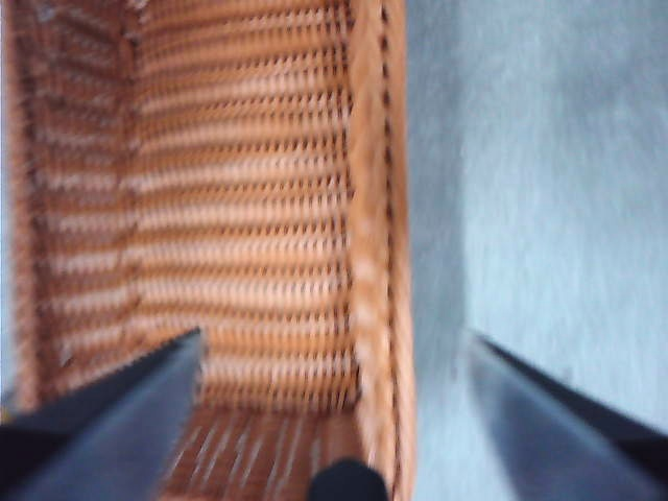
- Depth-wise, the point at (402, 218) or the point at (305, 175): which comes first?
- Pretty sure it's the point at (402, 218).
- How far does the point at (6, 105) sit from the point at (644, 126), in m?
- About 0.292 m apart.
- Estimate how far from the lens the point at (6, 105) is. In m, please.
- 0.212 m, roughly.
- So how far is the point at (634, 112) from the point at (416, 228), in m?
- ~0.113 m
- Less than 0.17 m between the lens and the point at (383, 461)?
- Yep.
- the point at (416, 228) further than 0.1 m from cam
- Yep.
- What's the distance to the point at (644, 126) from the camera position, in m?
- Somewhere near 0.219 m.
- What's the distance from my viewpoint to the point at (634, 112), in m?
- About 0.220 m from the camera.
